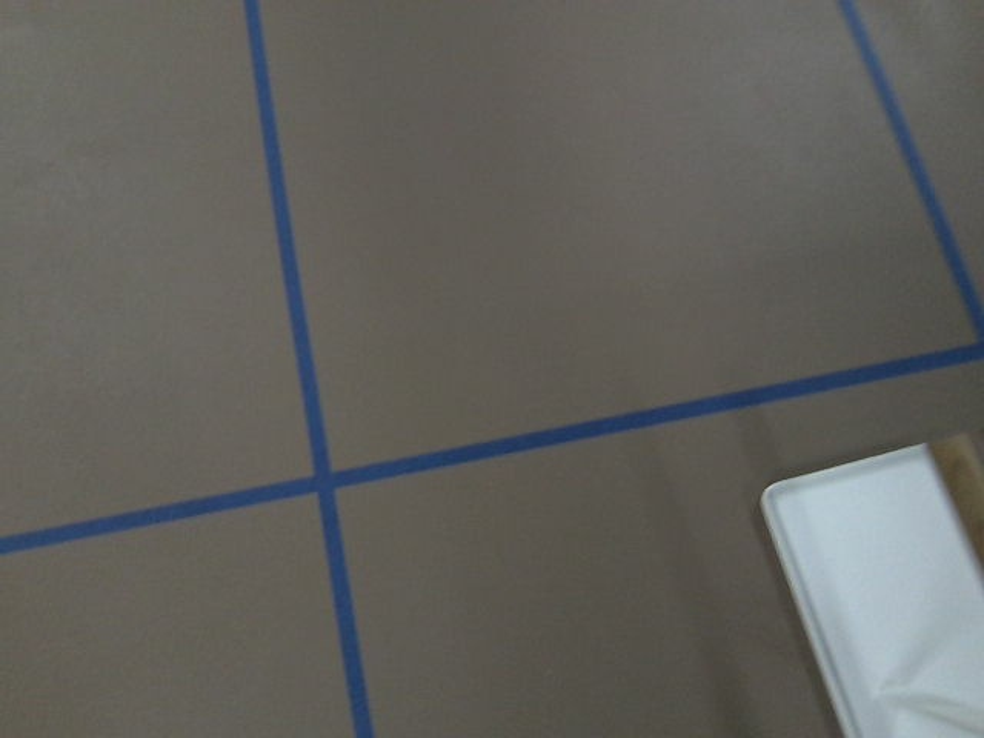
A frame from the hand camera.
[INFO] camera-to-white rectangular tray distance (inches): 15.3
